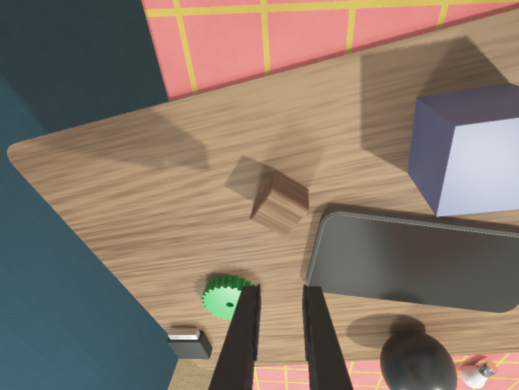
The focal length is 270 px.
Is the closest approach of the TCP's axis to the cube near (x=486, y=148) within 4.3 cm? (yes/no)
no
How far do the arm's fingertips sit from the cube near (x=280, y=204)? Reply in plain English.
The cube near (x=280, y=204) sits 4.8 cm from the gripper's fingertips.
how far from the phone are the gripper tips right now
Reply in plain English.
The separation between the fingertips and the phone measures 11.8 cm.
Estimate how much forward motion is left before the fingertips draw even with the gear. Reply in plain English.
The approach depth from the fingertips to the gear is about 6.3 cm.
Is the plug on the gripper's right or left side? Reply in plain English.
Measured against the claw, the plug lies left.
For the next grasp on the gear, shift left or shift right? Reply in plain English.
Horizontally, the gear is offset from the gripper to the left.
